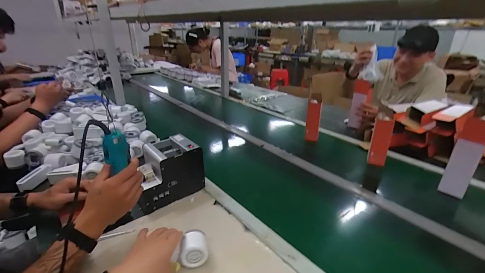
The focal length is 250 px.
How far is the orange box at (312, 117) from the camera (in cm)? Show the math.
Edge pixels: (315, 92), (310, 141)
Actual size ≈ 22.3 cm
Apparent size = sqrt((315 - 310)^2 + (141 - 92)^2) = 49 px
Distance from the camera = focal length * actual size / apparent size = 250 * 22.3 / 49 = 113.8 cm
